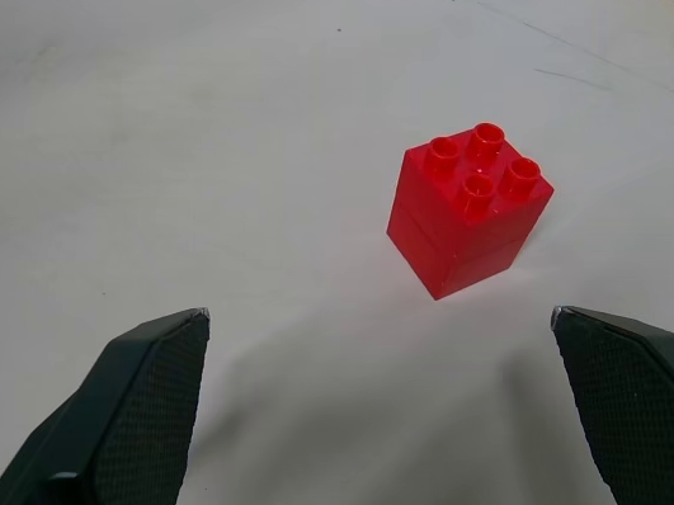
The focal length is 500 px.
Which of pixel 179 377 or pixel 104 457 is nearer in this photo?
pixel 104 457

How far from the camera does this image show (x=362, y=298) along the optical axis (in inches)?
5.78

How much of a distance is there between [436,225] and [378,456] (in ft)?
0.199

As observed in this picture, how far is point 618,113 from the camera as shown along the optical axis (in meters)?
0.213

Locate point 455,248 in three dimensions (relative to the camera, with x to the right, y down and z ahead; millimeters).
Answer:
(31, -1, 131)

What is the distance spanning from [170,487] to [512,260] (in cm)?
11.4

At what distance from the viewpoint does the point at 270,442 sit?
11.7 centimetres

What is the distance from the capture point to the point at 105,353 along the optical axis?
7.2 cm

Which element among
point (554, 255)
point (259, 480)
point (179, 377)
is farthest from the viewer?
point (554, 255)

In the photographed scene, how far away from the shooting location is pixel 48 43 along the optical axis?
21.6cm

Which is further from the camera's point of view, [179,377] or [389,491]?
[389,491]

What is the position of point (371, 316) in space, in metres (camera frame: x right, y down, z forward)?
(0.010, 0.018, 0.143)

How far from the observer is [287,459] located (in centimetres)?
11.4

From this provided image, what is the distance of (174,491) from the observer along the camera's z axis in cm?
7.7

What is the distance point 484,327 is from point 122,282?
105 millimetres

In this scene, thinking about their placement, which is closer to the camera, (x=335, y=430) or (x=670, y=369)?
(x=670, y=369)

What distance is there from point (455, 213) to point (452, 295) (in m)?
0.032

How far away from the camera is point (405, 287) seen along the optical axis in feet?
0.494

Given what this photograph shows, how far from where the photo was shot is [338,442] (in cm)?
11.8

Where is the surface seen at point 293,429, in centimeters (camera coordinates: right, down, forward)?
(-1.0, 4.3, 12.0)

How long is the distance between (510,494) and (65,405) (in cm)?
9.5

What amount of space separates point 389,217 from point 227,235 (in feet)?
0.172

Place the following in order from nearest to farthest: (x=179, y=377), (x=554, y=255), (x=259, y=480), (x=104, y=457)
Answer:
(x=104, y=457) < (x=179, y=377) < (x=259, y=480) < (x=554, y=255)
